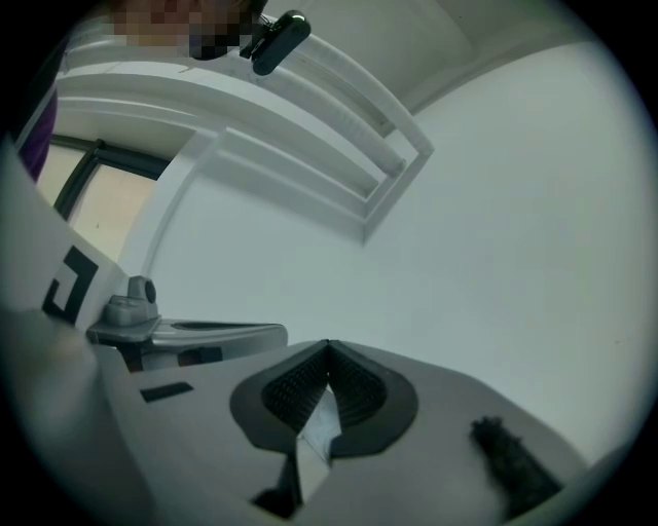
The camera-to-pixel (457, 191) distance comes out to 20.0 inches.
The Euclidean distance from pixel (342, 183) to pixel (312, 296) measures 28.9 inches.
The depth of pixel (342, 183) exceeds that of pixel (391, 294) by 11.0 inches.
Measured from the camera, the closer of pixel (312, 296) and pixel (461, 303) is pixel (461, 303).
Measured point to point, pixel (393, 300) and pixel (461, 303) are 10.9 inches apart.
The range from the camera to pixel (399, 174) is 31.9 inches.
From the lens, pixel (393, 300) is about 25.2 inches away.
